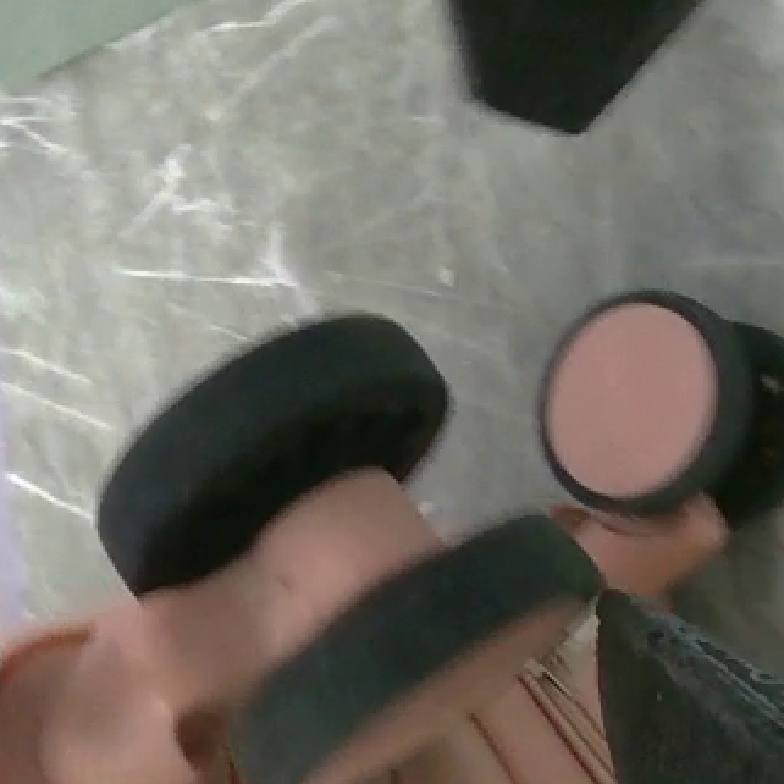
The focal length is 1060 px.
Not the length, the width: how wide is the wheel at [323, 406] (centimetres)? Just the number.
2.0

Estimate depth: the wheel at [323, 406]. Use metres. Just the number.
0.135

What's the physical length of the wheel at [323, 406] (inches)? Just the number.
2.0

